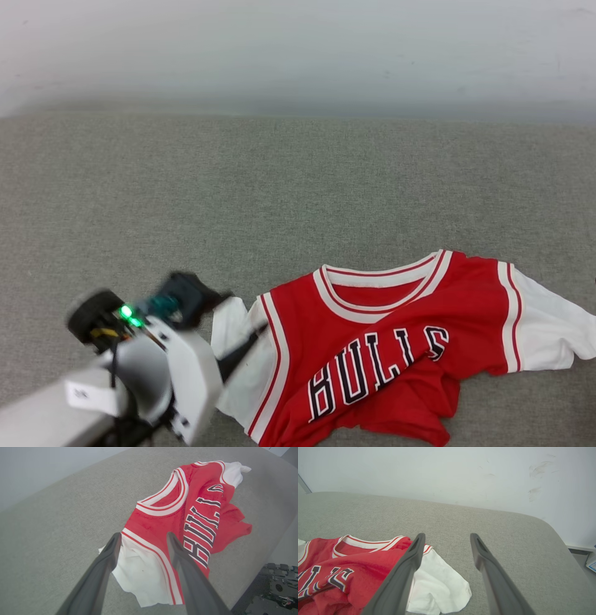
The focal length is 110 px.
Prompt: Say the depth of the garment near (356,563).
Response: 183 mm

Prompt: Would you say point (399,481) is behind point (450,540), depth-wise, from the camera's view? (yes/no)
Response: Yes

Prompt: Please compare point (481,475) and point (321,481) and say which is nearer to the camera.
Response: Point (481,475)

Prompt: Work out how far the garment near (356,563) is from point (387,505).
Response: 271 mm

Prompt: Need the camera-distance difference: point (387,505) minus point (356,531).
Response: 108 mm

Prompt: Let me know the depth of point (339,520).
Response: 334 mm

